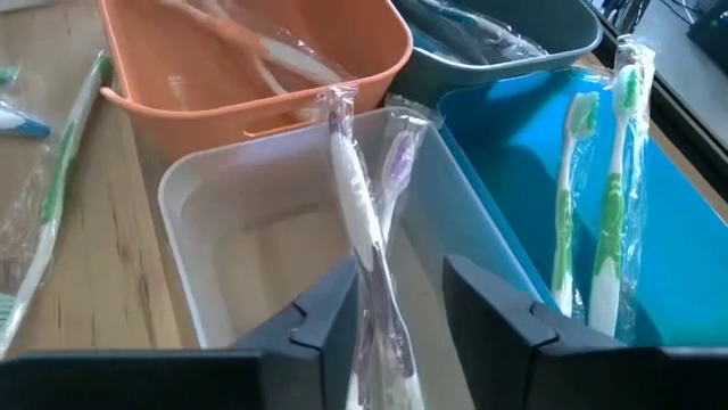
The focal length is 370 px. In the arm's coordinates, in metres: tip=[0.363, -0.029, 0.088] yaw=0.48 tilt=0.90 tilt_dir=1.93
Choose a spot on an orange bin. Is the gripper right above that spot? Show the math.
Orange bin: pixel (198, 101)
Where the gripper would land: (377, 313)
Error right in the picture ≈ -0.110 m
Error up in the picture ≈ 0.136 m
Picture right, in the arm's axes = (cos(yaw), sin(yaw)) = (cos(0.48), sin(0.48)) = (0.887, 0.462)
Picture up, in the arm's axes = (-sin(yaw), cos(yaw)) = (-0.462, 0.887)
Move = error right * picture right + error up * picture up = -0.110 * (0.887, 0.462) + 0.136 * (-0.462, 0.887) = (-0.160, 0.070) m
Goal = tip + move = (0.363, -0.029) + (-0.160, 0.070) = (0.203, 0.041) m
Length of the move = sqrt((-0.160)^2 + 0.070^2) = 0.175 m
Lined up (within 0.02 m)? 0.175 >= 0.02, so no
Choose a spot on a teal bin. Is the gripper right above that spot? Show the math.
Teal bin: pixel (502, 132)
Where the gripper would land: (377, 313)
Error right in the picture ≈ 0.095 m
Error up in the picture ≈ 0.135 m
Picture right, in the arm's axes = (cos(yaw), sin(yaw)) = (cos(0.48), sin(0.48)) = (0.887, 0.462)
Picture up, in the arm's axes = (-sin(yaw), cos(yaw)) = (-0.462, 0.887)
Move = error right * picture right + error up * picture up = 0.095 * (0.887, 0.462) + 0.135 * (-0.462, 0.887) = (0.022, 0.164) m
Goal = tip + move = (0.363, -0.029) + (0.022, 0.164) = (0.385, 0.135) m
Length of the move = sqrt(0.022^2 + 0.164^2) = 0.165 m
Lined up (within 0.02 m)? 0.165 >= 0.02, so no
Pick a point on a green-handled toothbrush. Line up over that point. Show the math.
Green-handled toothbrush: pixel (14, 303)
Where the gripper would land: (377, 313)
Error right in the picture ≈ -0.159 m
Error up in the picture ≈ 0.005 m
Picture right, in the arm's axes = (cos(yaw), sin(yaw)) = (cos(0.48), sin(0.48)) = (0.887, 0.462)
Picture up, in the arm's axes = (-sin(yaw), cos(yaw)) = (-0.462, 0.887)
Move = error right * picture right + error up * picture up = -0.159 * (0.887, 0.462) + 0.005 * (-0.462, 0.887) = (-0.143, -0.069) m
Goal = tip + move = (0.363, -0.029) + (-0.143, -0.069) = (0.220, -0.098) m
Length of the move = sqrt((-0.143)^2 + (-0.069)^2) = 0.159 m
Lined up already (within 0.02 m)? 0.159 >= 0.02, so no
